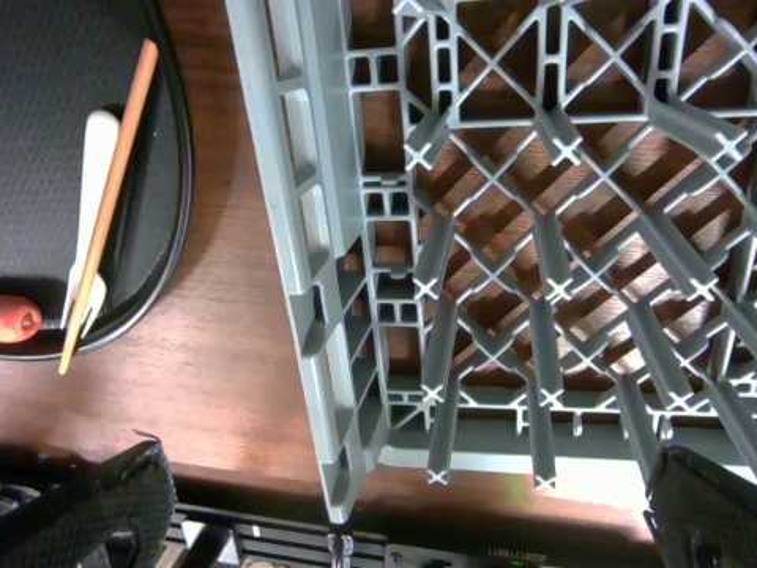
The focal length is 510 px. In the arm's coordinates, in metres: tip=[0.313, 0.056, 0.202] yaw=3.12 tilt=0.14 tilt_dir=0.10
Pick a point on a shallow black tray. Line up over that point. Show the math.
Shallow black tray: at (22, 63)
Spot straight below the gripper: (466, 193)
Offset right in the image ~ -0.255 m
Offset up in the image ~ 0.061 m
Image right, in the arm's axes = (cos(yaw), sin(yaw)) = (cos(3.12), sin(3.12)) = (-1.000, 0.022)
Image up, in the arm's axes = (-sin(yaw), cos(yaw)) = (-0.022, -1.000)
Move = offset right * image right + offset up * image up = -0.255 * (-1.000, 0.022) + 0.061 * (-0.022, -1.000) = (0.254, -0.067) m
Target = tip + move = (0.313, 0.056) + (0.254, -0.067) = (0.567, -0.011) m
Distance to move = sqrt(0.254**2 + (-0.067)**2) = 0.263 m
Already lined up (within 0.02 m)? 0.263 >= 0.02, so no
